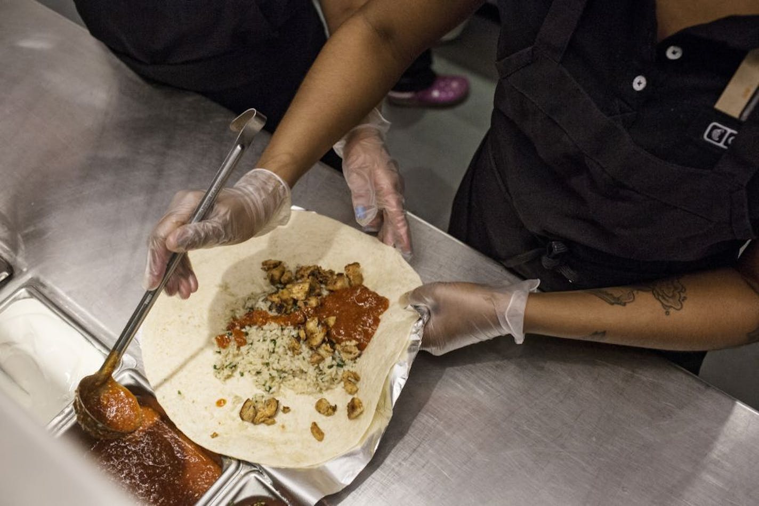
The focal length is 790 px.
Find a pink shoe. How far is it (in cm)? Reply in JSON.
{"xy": [434, 93], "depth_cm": 160.1}
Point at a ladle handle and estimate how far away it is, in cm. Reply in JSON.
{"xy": [198, 216], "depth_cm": 77.8}
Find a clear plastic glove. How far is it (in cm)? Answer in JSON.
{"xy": [375, 182], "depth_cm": 93.7}
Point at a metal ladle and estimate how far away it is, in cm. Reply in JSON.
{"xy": [101, 387], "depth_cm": 79.9}
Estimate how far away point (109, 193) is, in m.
0.98
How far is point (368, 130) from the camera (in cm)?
96.7
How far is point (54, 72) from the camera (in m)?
1.09
